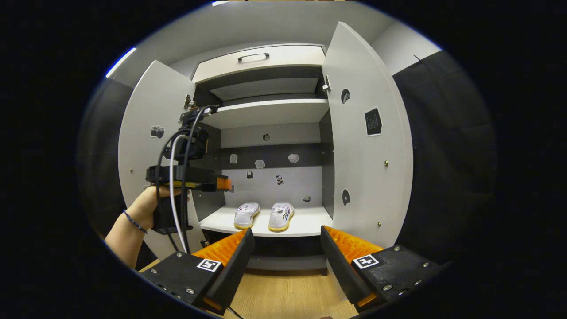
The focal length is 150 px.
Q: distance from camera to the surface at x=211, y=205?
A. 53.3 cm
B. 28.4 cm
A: A
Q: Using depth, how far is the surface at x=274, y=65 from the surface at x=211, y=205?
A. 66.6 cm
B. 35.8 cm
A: A
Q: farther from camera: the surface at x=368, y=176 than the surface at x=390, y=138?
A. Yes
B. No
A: A
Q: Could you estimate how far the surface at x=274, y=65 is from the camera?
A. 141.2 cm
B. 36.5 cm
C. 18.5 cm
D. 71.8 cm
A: B
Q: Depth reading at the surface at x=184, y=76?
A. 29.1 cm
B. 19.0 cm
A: A
